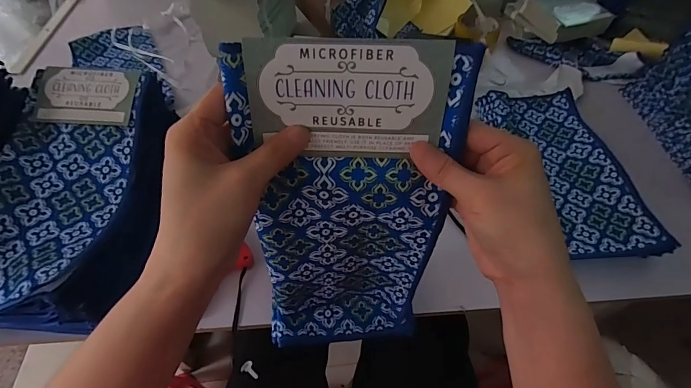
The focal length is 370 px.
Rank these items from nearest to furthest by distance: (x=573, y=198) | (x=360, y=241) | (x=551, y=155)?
(x=360, y=241)
(x=573, y=198)
(x=551, y=155)

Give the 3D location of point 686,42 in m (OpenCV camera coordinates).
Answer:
(0.537, -0.239, 0.577)

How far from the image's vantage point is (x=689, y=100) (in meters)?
0.584

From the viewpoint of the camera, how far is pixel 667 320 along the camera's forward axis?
1.154m

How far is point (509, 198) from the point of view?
0.672ft

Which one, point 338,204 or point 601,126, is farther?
point 601,126

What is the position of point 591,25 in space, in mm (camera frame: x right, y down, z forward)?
(529, -363, 787)

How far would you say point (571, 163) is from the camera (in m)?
0.541

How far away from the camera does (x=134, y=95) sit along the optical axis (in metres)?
0.436

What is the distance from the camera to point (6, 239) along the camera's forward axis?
1.227ft

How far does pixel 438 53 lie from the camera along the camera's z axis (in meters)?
0.207

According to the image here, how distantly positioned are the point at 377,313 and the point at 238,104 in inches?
11.27

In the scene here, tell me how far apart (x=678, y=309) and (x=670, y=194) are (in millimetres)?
824

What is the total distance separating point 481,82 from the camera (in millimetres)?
684

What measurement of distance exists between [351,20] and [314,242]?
58.0 cm

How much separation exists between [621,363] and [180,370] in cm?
108.0

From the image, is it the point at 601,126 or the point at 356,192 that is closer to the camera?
the point at 356,192

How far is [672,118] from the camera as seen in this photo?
0.610 m

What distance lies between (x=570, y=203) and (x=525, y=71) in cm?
37.4

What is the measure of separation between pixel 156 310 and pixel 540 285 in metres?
0.210

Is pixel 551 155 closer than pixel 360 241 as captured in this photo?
No

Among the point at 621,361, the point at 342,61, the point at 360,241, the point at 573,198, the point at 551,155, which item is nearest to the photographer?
the point at 342,61

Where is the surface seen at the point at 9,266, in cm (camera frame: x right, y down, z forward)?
(-32.7, 7.1, 35.6)
